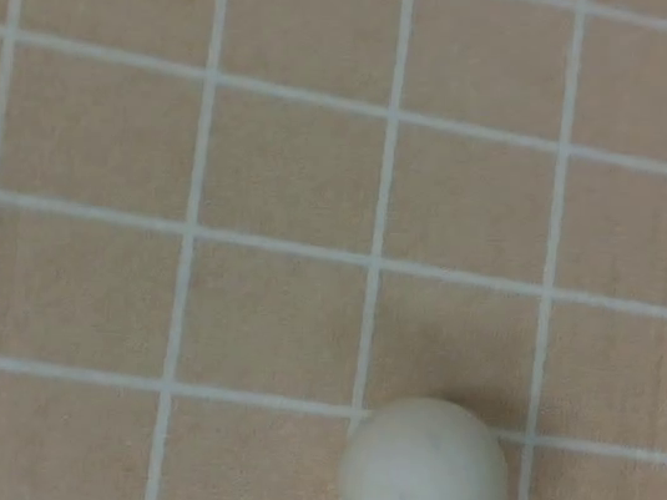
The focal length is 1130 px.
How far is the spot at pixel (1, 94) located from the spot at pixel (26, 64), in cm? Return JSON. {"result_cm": 1.0}
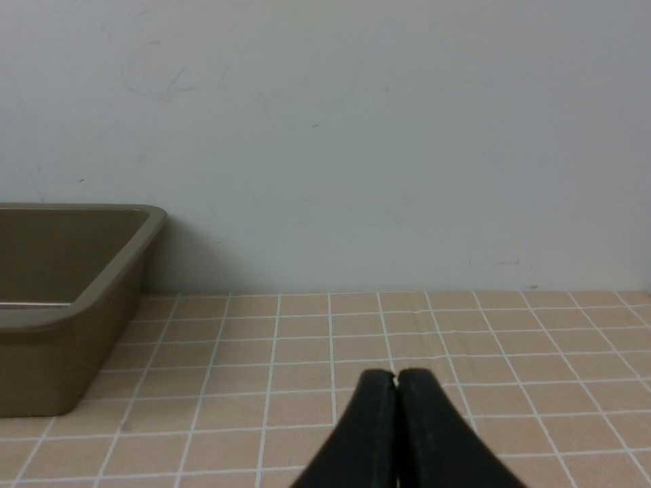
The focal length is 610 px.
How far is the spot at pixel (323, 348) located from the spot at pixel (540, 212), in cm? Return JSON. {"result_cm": 25.2}
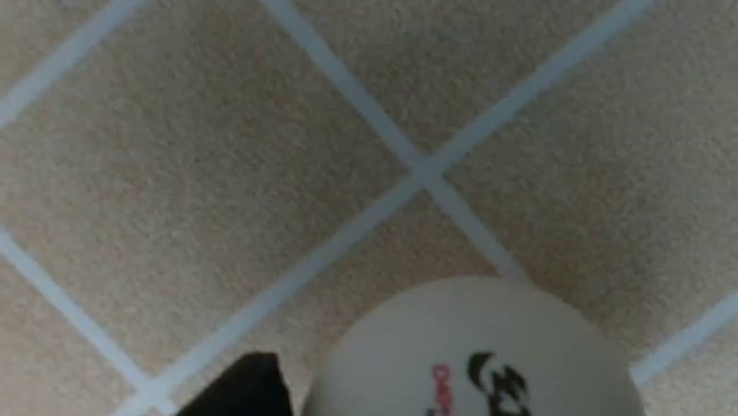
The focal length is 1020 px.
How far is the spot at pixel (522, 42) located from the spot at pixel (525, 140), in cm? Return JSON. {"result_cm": 1.2}
